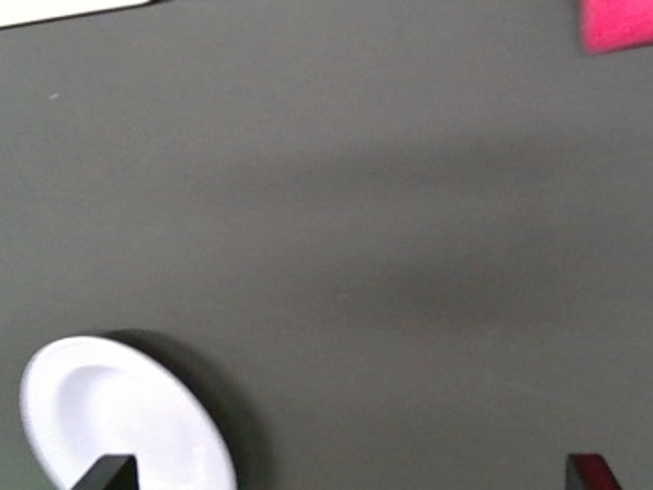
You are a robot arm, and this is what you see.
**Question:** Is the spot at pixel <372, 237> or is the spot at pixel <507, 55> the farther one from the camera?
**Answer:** spot at pixel <372, 237>

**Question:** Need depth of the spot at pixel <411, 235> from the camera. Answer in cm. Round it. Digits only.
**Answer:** 49

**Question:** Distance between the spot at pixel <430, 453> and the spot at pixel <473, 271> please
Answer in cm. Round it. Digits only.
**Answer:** 16

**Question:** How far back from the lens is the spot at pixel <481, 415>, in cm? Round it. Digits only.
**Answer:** 52

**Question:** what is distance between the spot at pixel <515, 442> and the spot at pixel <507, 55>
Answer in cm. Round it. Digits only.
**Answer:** 27

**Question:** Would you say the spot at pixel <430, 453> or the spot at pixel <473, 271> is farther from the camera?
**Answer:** spot at pixel <430, 453>

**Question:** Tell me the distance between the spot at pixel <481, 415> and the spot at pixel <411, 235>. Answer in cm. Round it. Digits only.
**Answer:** 14

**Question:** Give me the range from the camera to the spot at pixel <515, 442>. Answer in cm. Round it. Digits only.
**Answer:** 51

